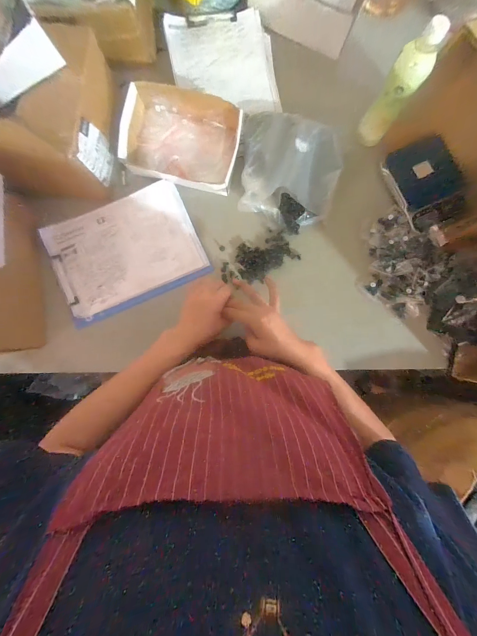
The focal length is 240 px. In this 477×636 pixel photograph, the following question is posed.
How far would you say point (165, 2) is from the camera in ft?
1.706

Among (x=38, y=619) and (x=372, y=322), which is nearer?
(x=38, y=619)

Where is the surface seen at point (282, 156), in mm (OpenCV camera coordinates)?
(95, -346, 504)

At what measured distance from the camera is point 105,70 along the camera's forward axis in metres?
0.462

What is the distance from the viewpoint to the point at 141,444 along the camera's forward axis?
0.217 metres

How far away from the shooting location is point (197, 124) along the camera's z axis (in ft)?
1.730

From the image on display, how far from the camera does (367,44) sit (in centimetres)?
63.1

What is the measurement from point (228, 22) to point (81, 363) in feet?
2.812

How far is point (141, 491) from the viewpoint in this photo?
7.14 inches

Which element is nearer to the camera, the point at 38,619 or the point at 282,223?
the point at 38,619

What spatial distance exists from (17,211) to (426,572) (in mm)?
737

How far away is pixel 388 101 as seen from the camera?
17.73 inches

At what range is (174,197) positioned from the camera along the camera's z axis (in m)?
0.527

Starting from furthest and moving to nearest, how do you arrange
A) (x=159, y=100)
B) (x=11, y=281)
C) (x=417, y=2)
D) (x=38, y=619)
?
1. (x=417, y=2)
2. (x=159, y=100)
3. (x=11, y=281)
4. (x=38, y=619)

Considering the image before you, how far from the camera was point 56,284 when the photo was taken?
20.76 inches

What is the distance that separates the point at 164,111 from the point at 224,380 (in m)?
0.593

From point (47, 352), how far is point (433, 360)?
83.7cm

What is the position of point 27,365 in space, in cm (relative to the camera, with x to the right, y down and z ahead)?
(-41.7, 9.2, 50.4)

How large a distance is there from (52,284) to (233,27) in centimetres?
71.9

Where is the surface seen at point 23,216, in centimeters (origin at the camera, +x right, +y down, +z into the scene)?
(-42.3, -20.3, 48.9)

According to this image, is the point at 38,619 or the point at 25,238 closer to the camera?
the point at 38,619

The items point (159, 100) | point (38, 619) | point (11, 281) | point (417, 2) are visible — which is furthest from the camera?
point (417, 2)

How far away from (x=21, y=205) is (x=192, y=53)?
0.507 meters
